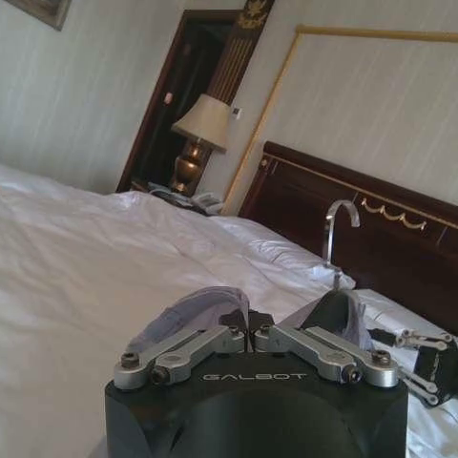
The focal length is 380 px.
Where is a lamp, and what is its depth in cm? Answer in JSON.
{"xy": [198, 129], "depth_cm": 263.6}
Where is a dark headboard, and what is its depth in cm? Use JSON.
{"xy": [413, 248], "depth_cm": 182.9}
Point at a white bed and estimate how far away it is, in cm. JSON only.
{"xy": [21, 258], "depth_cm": 79.4}
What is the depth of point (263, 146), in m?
2.663
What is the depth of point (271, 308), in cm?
108.6
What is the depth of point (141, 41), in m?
3.528
